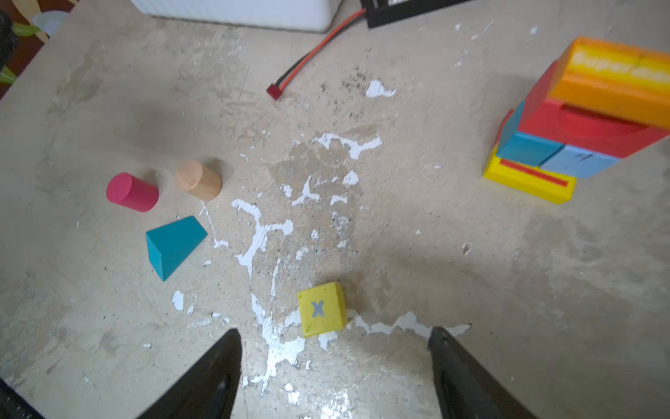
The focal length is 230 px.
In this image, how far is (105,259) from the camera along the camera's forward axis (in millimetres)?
246

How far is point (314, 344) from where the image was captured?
188mm

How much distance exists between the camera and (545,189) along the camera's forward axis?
0.179 meters

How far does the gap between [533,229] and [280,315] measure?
21.4 centimetres

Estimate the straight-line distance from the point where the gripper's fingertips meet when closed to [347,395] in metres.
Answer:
0.114

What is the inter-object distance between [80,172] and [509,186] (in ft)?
1.534

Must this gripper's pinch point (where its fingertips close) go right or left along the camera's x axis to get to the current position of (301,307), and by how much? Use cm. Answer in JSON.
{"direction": "left", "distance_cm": 2.2}

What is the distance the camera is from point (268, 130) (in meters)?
0.258

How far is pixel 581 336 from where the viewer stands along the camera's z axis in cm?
16.1

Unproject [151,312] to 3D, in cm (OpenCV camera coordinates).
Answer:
(-17.0, 9.2, 22.0)

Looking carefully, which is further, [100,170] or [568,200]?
[100,170]

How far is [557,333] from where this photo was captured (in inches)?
6.44

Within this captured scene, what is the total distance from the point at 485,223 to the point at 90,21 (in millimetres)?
632

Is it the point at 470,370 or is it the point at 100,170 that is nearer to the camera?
the point at 470,370

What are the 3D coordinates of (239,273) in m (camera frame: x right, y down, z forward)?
(-0.087, 0.057, 0.216)

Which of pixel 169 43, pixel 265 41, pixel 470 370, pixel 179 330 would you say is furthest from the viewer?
pixel 169 43

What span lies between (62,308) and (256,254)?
21.1 cm

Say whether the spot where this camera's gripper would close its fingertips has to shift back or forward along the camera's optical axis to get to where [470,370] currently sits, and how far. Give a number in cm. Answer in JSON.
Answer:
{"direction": "back", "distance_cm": 2.7}

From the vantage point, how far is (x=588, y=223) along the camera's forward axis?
17.9 centimetres

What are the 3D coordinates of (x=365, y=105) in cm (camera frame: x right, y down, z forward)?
(3.3, -9.9, 24.5)

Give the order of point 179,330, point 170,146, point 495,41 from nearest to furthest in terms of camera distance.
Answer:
point 179,330 < point 495,41 < point 170,146

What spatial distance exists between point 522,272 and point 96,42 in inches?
24.22

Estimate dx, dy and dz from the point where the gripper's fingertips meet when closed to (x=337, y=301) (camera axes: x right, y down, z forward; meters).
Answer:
(0.004, 0.012, 0.072)

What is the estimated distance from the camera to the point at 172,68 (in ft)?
1.034

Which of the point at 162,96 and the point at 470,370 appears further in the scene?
the point at 162,96

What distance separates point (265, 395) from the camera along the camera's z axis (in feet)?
0.603

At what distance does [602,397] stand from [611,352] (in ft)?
0.089
